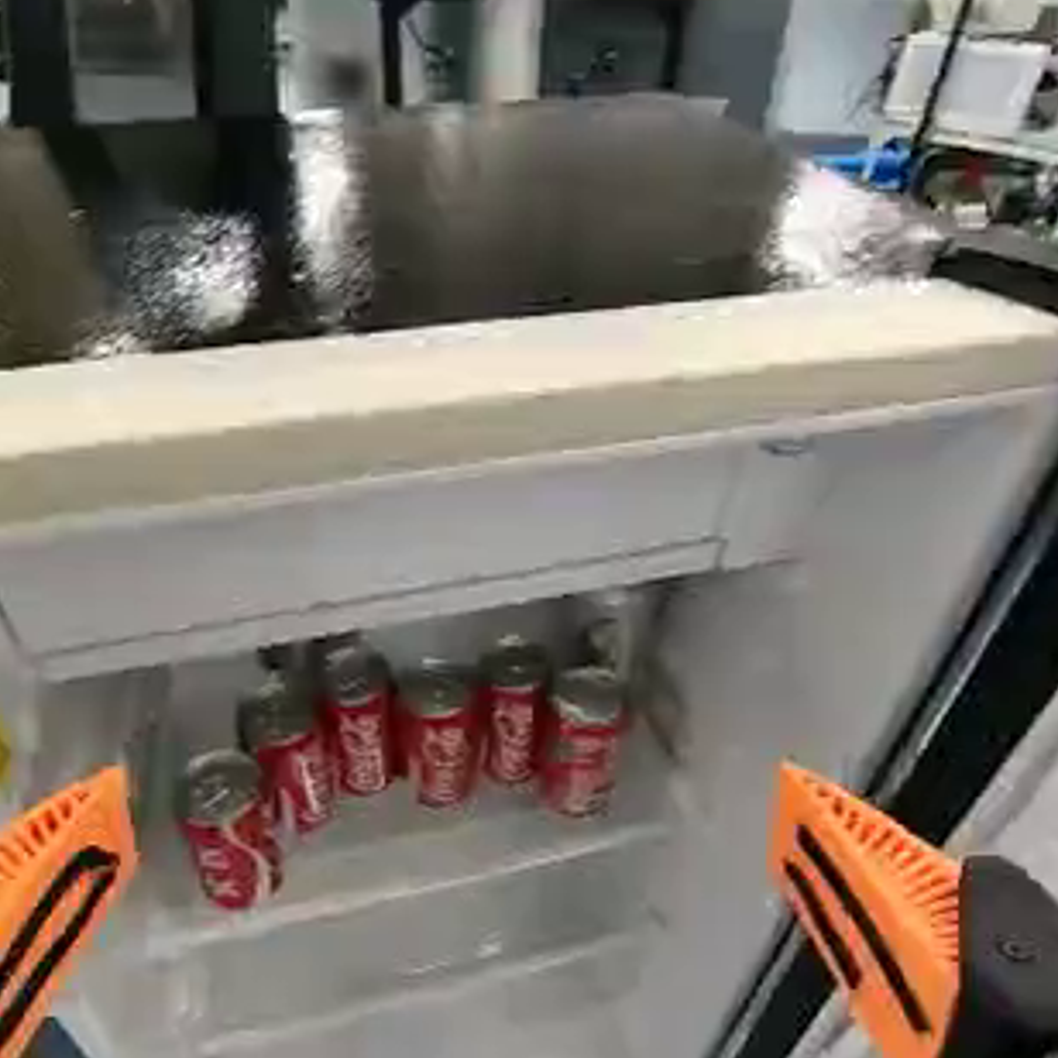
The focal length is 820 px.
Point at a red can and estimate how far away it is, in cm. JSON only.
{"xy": [221, 784], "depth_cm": 49.4}
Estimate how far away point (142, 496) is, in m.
0.22
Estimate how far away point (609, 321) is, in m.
0.26
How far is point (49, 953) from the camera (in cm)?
14.9
